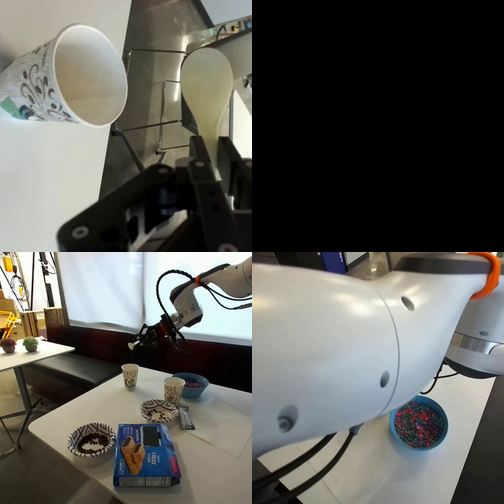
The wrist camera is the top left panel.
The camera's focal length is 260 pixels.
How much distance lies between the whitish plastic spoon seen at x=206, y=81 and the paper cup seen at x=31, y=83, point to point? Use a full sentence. Going straight from the whitish plastic spoon seen at x=206, y=81 to the paper cup seen at x=31, y=83 covers 13.9 centimeters.
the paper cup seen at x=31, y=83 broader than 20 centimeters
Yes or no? No.
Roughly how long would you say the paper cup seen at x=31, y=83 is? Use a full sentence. A ruler laid along the paper cup seen at x=31, y=83 would read about 11.2 centimeters.
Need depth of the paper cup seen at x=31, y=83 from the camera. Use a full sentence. Along the camera's viewing axis, the paper cup seen at x=31, y=83 is 20.8 centimeters out.
